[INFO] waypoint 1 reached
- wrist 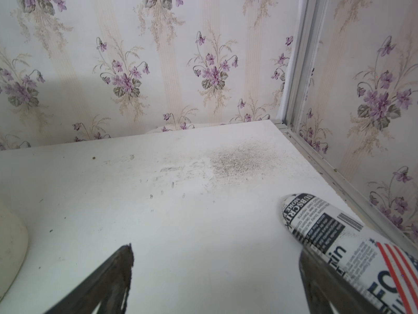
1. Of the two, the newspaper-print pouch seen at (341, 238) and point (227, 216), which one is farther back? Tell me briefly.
It would be point (227, 216).
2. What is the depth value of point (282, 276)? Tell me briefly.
It's about 192mm away.
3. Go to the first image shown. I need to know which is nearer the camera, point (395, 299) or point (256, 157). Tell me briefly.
Should be point (395, 299).
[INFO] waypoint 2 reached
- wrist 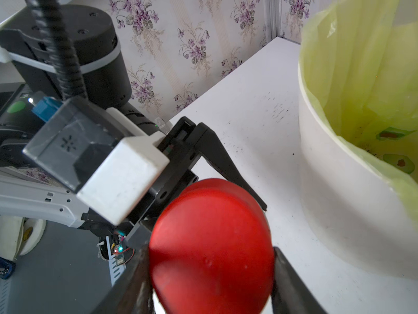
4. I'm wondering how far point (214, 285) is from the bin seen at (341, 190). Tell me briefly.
Around 123mm.
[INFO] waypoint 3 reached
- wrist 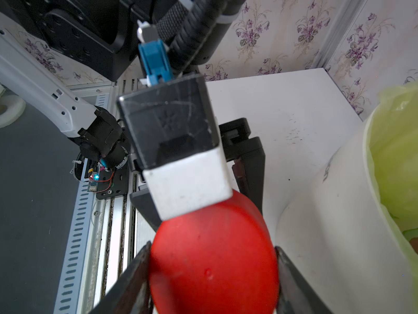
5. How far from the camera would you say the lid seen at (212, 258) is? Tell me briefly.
Maybe 80mm.
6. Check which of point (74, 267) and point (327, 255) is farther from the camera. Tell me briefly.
I think point (74, 267).
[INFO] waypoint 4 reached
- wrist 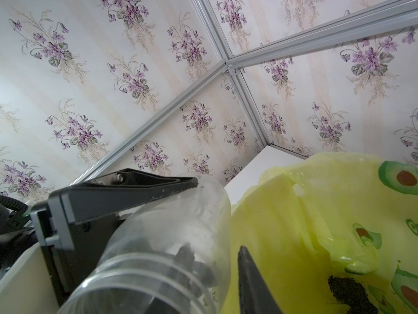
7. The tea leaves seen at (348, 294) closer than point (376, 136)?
Yes.
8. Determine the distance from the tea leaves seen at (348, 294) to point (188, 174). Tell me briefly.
Straight line: 583mm.
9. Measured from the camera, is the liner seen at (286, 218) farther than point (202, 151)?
No.
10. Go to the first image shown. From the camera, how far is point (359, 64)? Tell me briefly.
303mm, roughly.
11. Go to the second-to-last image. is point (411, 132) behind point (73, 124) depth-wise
No.
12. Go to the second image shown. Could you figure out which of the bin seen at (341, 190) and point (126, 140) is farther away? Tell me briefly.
It's the bin seen at (341, 190).
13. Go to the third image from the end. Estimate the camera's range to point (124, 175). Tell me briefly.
Estimated at 84mm.
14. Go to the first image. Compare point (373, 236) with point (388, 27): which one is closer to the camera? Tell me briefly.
The closer one is point (373, 236).
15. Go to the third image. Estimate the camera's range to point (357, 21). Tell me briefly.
It's about 554mm away.
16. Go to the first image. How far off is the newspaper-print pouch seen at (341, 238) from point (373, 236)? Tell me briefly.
Approximately 32mm.
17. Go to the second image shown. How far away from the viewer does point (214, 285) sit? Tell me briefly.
Estimated at 79mm.
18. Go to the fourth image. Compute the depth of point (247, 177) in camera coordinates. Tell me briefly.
736mm from the camera.
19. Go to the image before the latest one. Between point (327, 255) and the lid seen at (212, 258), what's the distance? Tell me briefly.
Looks like 181mm.
